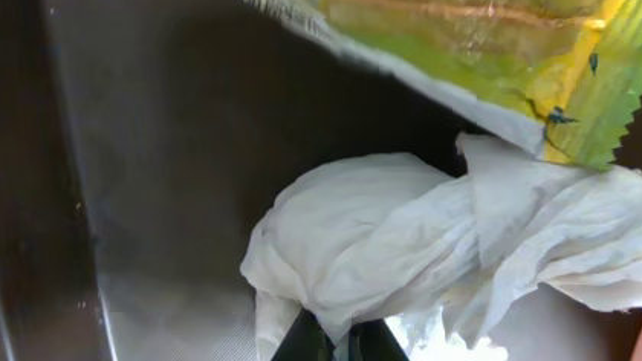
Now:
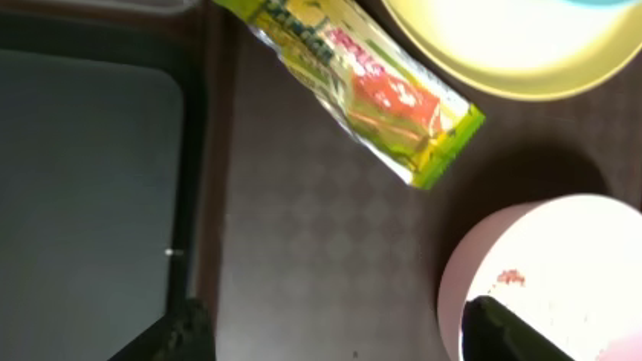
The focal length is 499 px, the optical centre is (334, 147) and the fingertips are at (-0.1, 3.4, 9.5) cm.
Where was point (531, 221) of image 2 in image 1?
out of view
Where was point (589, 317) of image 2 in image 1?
out of view
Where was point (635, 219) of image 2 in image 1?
out of view
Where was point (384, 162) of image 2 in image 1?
[447, 107]
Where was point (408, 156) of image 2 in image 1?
[520, 78]
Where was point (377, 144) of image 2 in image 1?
[418, 60]
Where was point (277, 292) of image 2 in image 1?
out of view
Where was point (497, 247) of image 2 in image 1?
out of view
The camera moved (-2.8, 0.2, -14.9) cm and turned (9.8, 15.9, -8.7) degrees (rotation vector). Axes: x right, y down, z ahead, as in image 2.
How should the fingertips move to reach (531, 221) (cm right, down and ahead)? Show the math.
In image 1: out of view, so can't triangulate
Depth ≈ 24.4 cm
Right of the camera = (x − centre x) × depth ÷ focal length = (531 − 334) × 24.4 ÷ 499 = 9.6 cm
Down from the camera = (y − centre y) × depth ÷ focal length = (221 − 147) × 24.4 ÷ 499 = 3.6 cm
From the fingertips = (right, down, depth) − fingertips = (9.6, 3.6, 24.4) − (-0.1, 3.4, 9.5) = (9.7, 0.2, 14.9) cm
Between the fingers? no
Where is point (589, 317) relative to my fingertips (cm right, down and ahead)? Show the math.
In image 1: out of view, so can't triangulate
Depth ≈ 25.9 cm
Right of the camera ≈ 13.4 cm
Down from the camera ≈ 8.9 cm
From the fingertips = (right, down, depth) − fingertips = (13.4, 8.9, 25.9) − (-0.1, 3.4, 9.5) = (13.5, 5.5, 16.4) cm
Between the fingers? no
